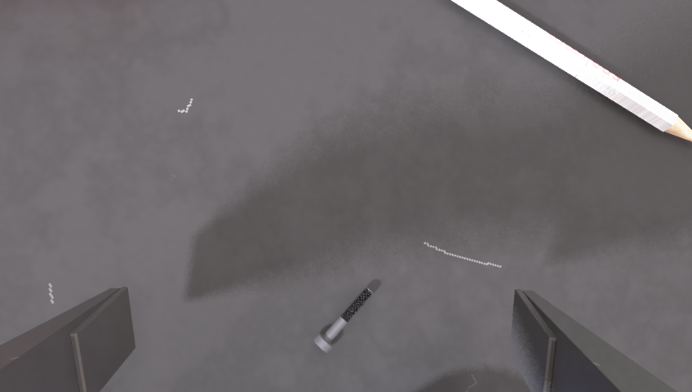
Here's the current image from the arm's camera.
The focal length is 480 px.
Q: Quick one: depth of the bolt?
A: 29.0 cm
B: 6.7 cm
C: 60.1 cm
D: 14.0 cm
A: D
Q: Pick whichever of the point at 466,156 and the pencil is closer to the fingertips.
A: the pencil
B: the point at 466,156
A: B
Q: Distance of the point at 292,322 from the gripper fingertips?
A: 2.7 cm
B: 1.6 cm
C: 4.6 cm
A: A
